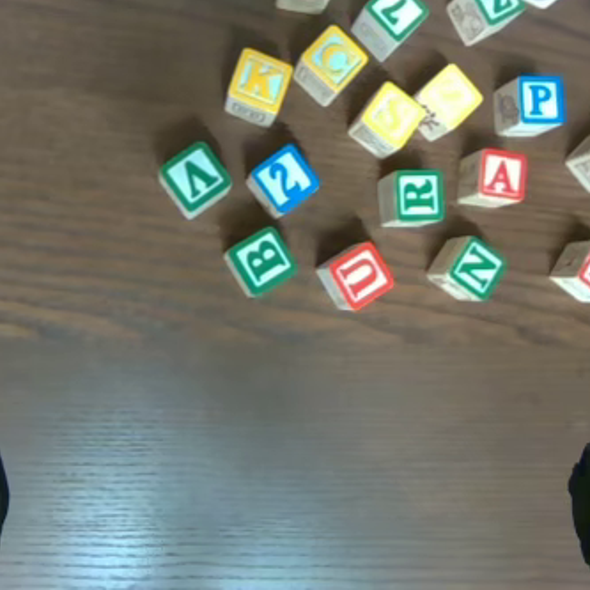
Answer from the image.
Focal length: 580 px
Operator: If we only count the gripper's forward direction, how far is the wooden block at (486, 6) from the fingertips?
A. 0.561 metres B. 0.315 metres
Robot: B
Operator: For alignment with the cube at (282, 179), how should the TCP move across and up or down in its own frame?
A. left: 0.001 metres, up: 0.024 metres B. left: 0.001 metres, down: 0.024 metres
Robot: B
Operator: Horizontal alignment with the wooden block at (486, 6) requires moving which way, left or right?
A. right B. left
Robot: A
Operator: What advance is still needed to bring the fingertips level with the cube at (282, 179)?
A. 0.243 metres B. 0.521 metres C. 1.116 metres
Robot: A
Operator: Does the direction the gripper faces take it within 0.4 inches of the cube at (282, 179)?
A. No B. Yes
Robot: A
